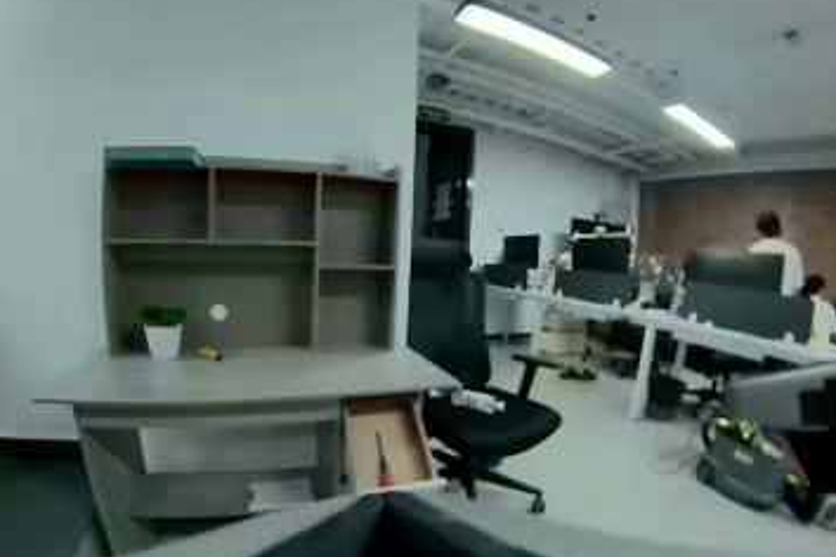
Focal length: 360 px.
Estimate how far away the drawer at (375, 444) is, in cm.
92.2
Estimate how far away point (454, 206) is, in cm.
415.0
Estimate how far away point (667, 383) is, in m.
2.05
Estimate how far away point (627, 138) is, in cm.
355.7
